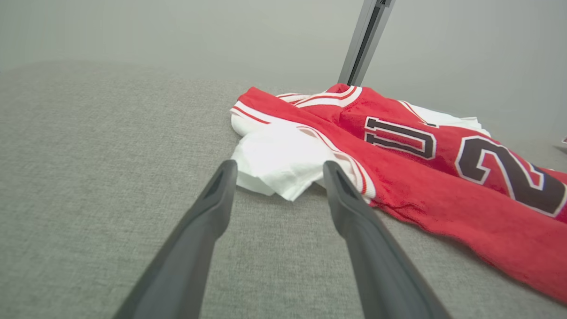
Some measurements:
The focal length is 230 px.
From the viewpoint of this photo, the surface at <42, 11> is 0.502m away.
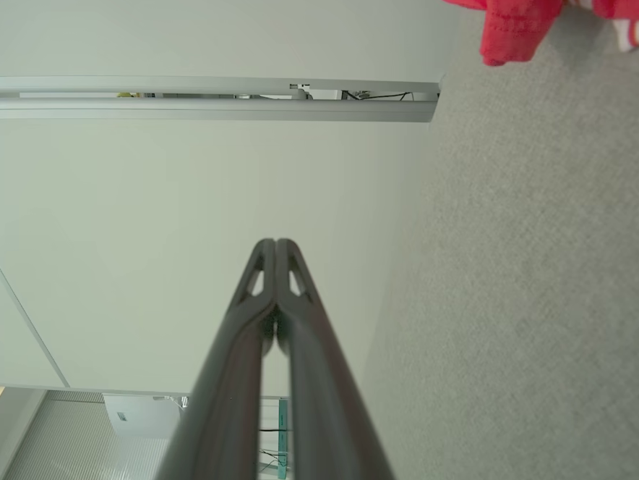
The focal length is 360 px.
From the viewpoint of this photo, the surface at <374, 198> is 0.765m away.
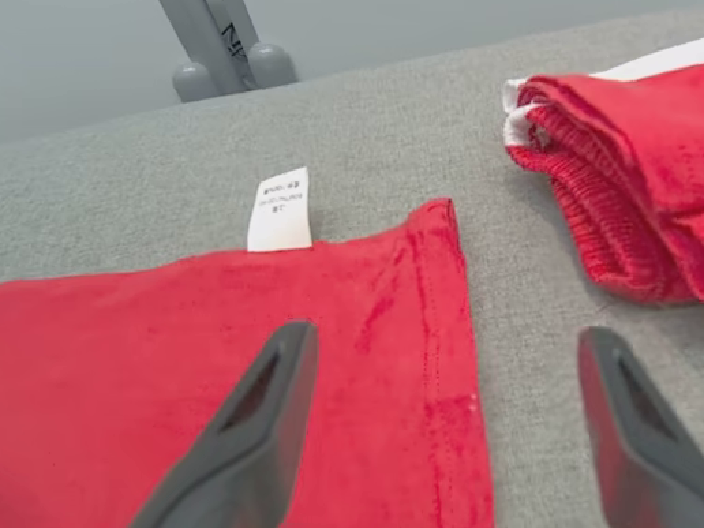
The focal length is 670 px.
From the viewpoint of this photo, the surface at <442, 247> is 0.238m away.
